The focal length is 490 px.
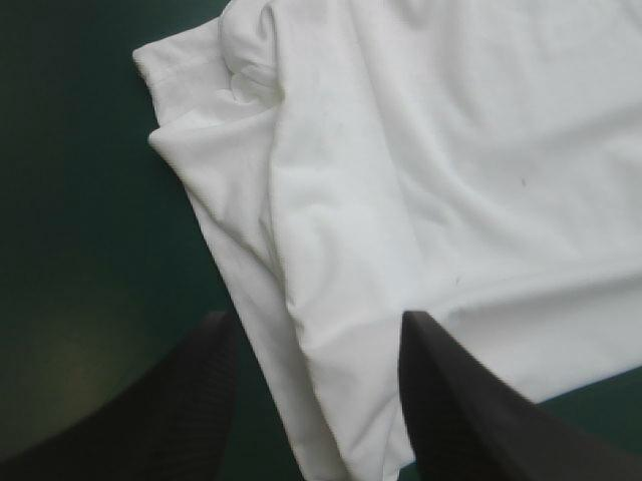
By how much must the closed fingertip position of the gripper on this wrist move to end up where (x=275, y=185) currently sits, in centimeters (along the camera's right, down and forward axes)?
(-2.4, -4.8, 15.0)

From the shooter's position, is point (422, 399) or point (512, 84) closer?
point (422, 399)

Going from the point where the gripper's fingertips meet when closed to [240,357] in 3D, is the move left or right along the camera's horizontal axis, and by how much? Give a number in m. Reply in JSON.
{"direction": "left", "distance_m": 0.046}

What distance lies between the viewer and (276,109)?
286mm

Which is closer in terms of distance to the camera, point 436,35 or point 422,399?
point 422,399

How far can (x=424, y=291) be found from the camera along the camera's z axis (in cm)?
29.7

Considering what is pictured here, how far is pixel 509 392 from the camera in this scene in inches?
3.23

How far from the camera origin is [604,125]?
31.3 centimetres

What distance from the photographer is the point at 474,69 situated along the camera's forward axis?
308 millimetres

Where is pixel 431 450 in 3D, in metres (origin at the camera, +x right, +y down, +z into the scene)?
(0.022, 0.044, 0.094)

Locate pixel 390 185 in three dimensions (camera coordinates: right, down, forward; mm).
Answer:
(45, -18, 299)

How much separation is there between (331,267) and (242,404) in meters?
0.098

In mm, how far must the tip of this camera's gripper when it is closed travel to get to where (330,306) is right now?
140

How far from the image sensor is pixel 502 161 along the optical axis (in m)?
0.307

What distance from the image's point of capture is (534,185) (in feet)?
1.008

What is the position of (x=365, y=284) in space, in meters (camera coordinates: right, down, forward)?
(0.027, 0.038, 0.278)

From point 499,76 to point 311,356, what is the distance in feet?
0.670

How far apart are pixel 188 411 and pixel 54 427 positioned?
252 mm

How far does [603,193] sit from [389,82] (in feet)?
0.490

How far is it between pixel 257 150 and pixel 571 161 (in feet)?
0.634

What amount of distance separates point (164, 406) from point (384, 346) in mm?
200

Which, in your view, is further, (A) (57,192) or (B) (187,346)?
(A) (57,192)

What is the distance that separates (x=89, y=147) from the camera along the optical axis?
294 mm

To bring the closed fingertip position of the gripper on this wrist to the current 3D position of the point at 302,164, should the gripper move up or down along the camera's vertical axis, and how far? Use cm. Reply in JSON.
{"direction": "up", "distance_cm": 6.1}

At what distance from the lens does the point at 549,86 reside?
312mm
